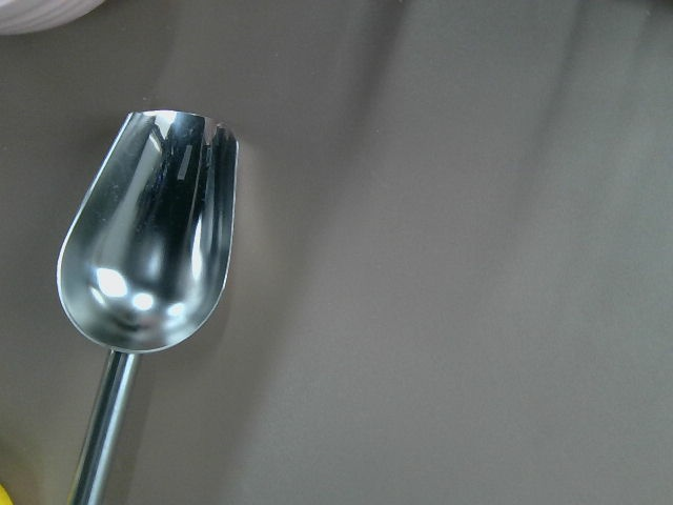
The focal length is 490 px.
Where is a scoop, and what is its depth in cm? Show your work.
Position in the image: (143, 260)
Edges: (57, 271), (190, 335)
Span in pixels = sqrt((190 - 57)^2 + (335 - 271)^2) = 148 px
True span: about 8.4 cm
Depth = focal length * true span / span in pixels = 490 * 8.4 / 148 = 27.8 cm
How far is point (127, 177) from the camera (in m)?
0.29
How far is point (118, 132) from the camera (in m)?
0.29
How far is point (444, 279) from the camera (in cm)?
30.7
